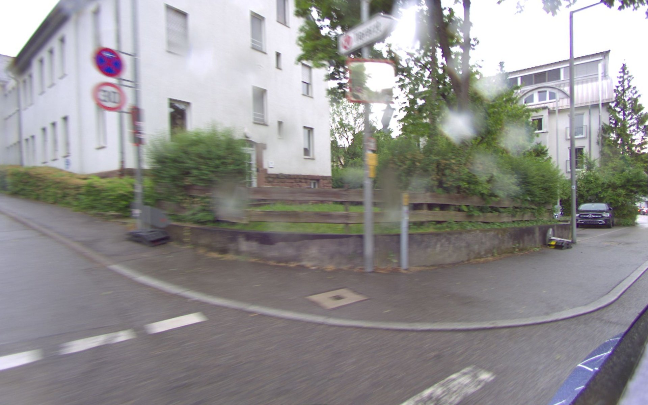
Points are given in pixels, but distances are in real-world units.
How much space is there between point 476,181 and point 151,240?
295 inches

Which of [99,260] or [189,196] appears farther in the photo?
[189,196]

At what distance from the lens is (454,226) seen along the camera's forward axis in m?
7.81

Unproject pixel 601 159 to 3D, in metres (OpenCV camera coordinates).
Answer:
(23.33, -3.11, 27.73)

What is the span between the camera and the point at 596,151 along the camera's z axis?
2797cm

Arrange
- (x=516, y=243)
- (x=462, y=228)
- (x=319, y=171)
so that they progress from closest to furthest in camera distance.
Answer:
(x=462, y=228) < (x=516, y=243) < (x=319, y=171)

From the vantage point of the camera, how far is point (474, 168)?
27.3 feet

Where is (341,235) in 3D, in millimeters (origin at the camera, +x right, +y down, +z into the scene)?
(394, 630, 6047)

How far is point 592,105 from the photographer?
28053 mm

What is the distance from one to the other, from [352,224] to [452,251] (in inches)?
86.1

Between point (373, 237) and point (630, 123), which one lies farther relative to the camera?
point (630, 123)

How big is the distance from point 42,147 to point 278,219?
54.7 feet

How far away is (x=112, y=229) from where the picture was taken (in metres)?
7.38

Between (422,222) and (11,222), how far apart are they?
9.60 meters

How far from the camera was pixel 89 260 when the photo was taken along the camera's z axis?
18.2 feet

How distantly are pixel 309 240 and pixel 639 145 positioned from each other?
32753 mm

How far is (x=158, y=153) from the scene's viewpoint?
24.6ft

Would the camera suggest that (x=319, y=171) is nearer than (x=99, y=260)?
No

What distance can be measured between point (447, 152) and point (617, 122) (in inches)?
1163

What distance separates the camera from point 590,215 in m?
20.6

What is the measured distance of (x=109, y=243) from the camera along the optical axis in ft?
21.1

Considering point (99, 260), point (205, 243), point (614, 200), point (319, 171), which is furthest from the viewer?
point (614, 200)

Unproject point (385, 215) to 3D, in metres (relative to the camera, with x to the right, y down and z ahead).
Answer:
(1.36, 0.34, 6.93)
